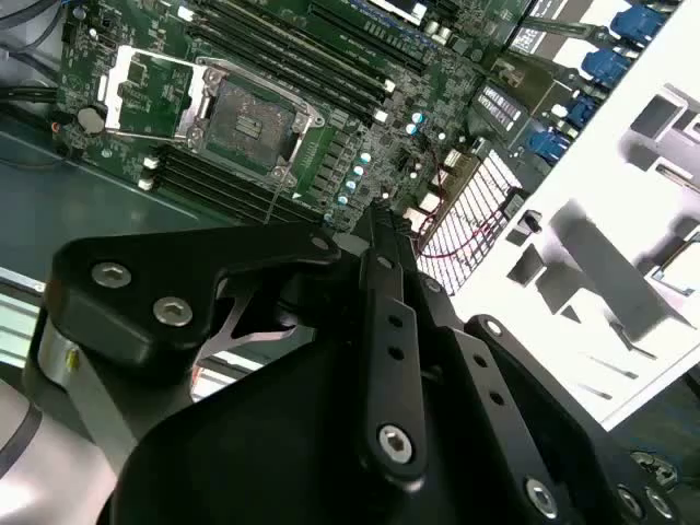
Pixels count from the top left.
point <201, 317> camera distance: 7.4 centimeters
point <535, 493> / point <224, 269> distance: 6.7 centimeters
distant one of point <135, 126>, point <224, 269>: point <135, 126>
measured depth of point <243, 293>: 9.7 centimeters
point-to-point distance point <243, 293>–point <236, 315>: 0.6 centimeters
